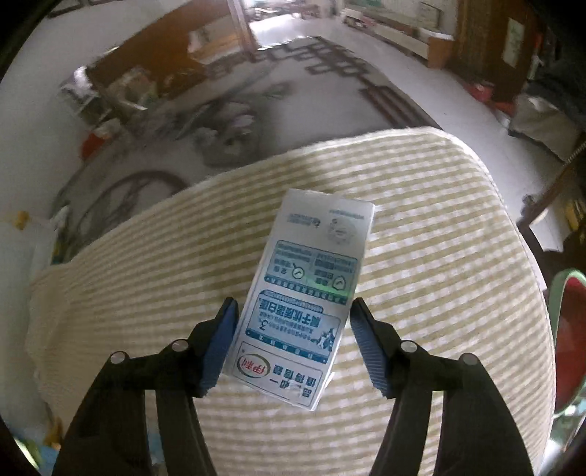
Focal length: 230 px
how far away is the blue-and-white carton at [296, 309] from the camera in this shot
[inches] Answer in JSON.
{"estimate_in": 3.9}
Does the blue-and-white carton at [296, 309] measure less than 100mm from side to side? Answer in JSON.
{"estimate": true}
